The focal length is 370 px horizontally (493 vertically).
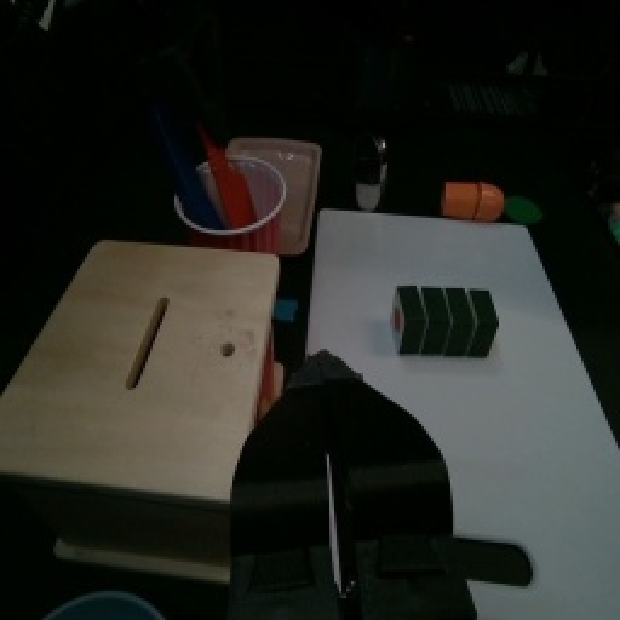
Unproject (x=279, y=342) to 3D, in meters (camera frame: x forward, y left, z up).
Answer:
(0.373, 0.030, -0.019)

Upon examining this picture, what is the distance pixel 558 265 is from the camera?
0.45 meters

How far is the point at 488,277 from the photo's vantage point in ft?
1.40

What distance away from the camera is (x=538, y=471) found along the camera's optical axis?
11.76 inches

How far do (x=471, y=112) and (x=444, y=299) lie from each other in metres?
0.42

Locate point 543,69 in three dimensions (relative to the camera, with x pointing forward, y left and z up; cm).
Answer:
(76.4, -48.3, 38.5)

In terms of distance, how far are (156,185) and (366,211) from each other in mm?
304

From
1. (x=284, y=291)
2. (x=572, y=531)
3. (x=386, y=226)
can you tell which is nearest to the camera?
(x=572, y=531)

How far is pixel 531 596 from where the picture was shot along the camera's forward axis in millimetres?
249

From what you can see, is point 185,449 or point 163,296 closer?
point 185,449

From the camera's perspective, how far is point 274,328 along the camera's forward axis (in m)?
0.38

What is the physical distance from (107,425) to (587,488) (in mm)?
346

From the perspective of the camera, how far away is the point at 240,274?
269 millimetres

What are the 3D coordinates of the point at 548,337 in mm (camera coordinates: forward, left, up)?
(379, -245, -16)

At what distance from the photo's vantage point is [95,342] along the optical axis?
0.767ft

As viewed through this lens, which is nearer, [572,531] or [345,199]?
[572,531]

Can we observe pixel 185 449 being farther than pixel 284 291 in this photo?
No

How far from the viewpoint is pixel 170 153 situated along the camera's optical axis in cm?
32.2

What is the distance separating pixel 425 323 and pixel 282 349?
0.14 m

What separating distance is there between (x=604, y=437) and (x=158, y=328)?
0.37 metres

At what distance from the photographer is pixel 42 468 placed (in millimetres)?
190

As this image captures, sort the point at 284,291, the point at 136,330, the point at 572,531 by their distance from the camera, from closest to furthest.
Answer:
the point at 136,330, the point at 572,531, the point at 284,291

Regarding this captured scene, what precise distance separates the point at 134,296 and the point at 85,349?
0.04m
